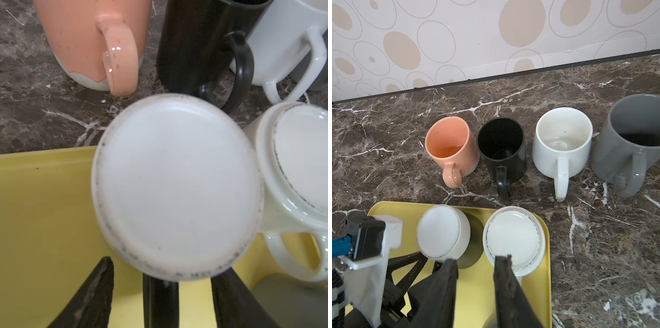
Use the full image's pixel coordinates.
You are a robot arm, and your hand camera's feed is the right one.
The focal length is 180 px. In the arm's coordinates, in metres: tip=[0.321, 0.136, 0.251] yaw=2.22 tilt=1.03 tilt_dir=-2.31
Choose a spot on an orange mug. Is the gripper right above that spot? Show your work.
Orange mug: at (451, 142)
Where the gripper would land: (517, 273)
Gap right in the image: about -0.108 m
Gap up in the image: about 0.234 m
Image right, in the arm's axes = (cos(yaw), sin(yaw)) = (cos(2.22), sin(2.22)) = (-0.605, 0.797)
Image up, in the arm's axes = (-sin(yaw), cos(yaw)) = (-0.797, -0.605)
Move = gap right * image right + gap up * image up = -0.108 * (-0.605, 0.797) + 0.234 * (-0.797, -0.605) = (-0.121, -0.228) m
Goal = tip + move = (0.321, 0.136) + (-0.121, -0.228) = (0.200, -0.092) m
Length of the move = sqrt((-0.121)^2 + (-0.228)^2) = 0.258 m
Lined up (within 0.02 m)? 0.258 >= 0.02, so no
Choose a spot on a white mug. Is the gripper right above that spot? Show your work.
White mug: at (563, 138)
Where the gripper would land: (517, 273)
Gap right in the image: about 0.117 m
Gap up in the image: about 0.210 m
Image right, in the arm's axes = (cos(yaw), sin(yaw)) = (cos(2.22), sin(2.22)) = (-0.605, 0.797)
Image up, in the arm's axes = (-sin(yaw), cos(yaw)) = (-0.797, -0.605)
Move = gap right * image right + gap up * image up = 0.117 * (-0.605, 0.797) + 0.210 * (-0.797, -0.605) = (-0.238, -0.034) m
Goal = tip + move = (0.321, 0.136) + (-0.238, -0.034) = (0.083, 0.102) m
Length of the move = sqrt((-0.238)^2 + (-0.034)^2) = 0.240 m
Lined up (within 0.02 m)? 0.240 >= 0.02, so no
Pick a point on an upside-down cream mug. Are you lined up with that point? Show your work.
Upside-down cream mug: at (511, 238)
Where the gripper would land: (517, 273)
Gap right in the image: about 0.004 m
Gap up in the image: about 0.036 m
Image right, in the arm's axes = (cos(yaw), sin(yaw)) = (cos(2.22), sin(2.22)) = (-0.605, 0.797)
Image up, in the arm's axes = (-sin(yaw), cos(yaw)) = (-0.797, -0.605)
Move = gap right * image right + gap up * image up = 0.004 * (-0.605, 0.797) + 0.036 * (-0.797, -0.605) = (-0.031, -0.019) m
Goal = tip + move = (0.321, 0.136) + (-0.031, -0.019) = (0.290, 0.117) m
Length of the move = sqrt((-0.031)^2 + (-0.019)^2) = 0.036 m
Lined up (within 0.02 m)? 0.036 >= 0.02, so no
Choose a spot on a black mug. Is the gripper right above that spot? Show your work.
Black mug: at (501, 142)
Where the gripper would land: (517, 273)
Gap right in the image: about -0.001 m
Gap up in the image: about 0.213 m
Image right, in the arm's axes = (cos(yaw), sin(yaw)) = (cos(2.22), sin(2.22)) = (-0.605, 0.797)
Image up, in the arm's axes = (-sin(yaw), cos(yaw)) = (-0.797, -0.605)
Move = gap right * image right + gap up * image up = -0.001 * (-0.605, 0.797) + 0.213 * (-0.797, -0.605) = (-0.169, -0.130) m
Goal = tip + move = (0.321, 0.136) + (-0.169, -0.130) = (0.152, 0.006) m
Length of the move = sqrt((-0.169)^2 + (-0.130)^2) = 0.213 m
Lined up (within 0.02 m)? 0.213 >= 0.02, so no
